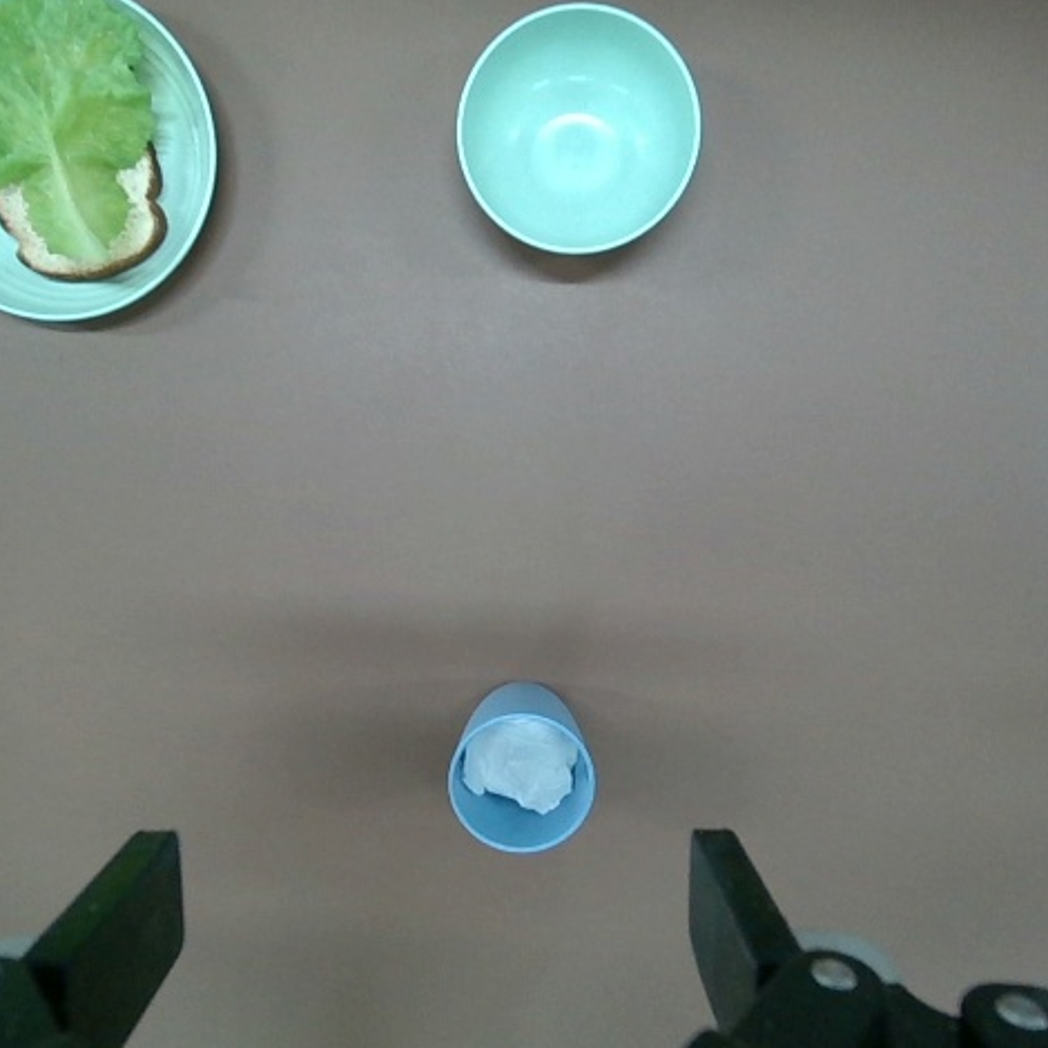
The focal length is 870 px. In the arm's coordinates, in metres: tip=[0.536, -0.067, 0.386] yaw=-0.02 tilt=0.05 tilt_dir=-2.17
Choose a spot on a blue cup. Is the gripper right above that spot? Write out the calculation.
Blue cup: pixel (493, 819)
Spot straight below the gripper: (495, 537)
Gap right in the image ≈ -0.003 m
Gap up in the image ≈ -0.155 m
Image right, in the arm's axes = (cos(yaw), sin(yaw)) = (cos(-0.02), sin(-0.02)) = (1.000, -0.020)
Image up, in the arm's axes = (-sin(yaw), cos(yaw)) = (0.020, 1.000)
Move = gap right × image right + gap up × image up = -0.003 × (1.000, -0.020) + (-0.155) × (0.020, 1.000) = (-0.006, -0.155) m
Goal = tip + move = (0.536, -0.067) + (-0.006, -0.155) = (0.530, -0.222) m
Length of the move = √((-0.006)² + (-0.155)²) = 0.155 m
Lined up (within 0.02 m)? 0.155 ≥ 0.02, so no
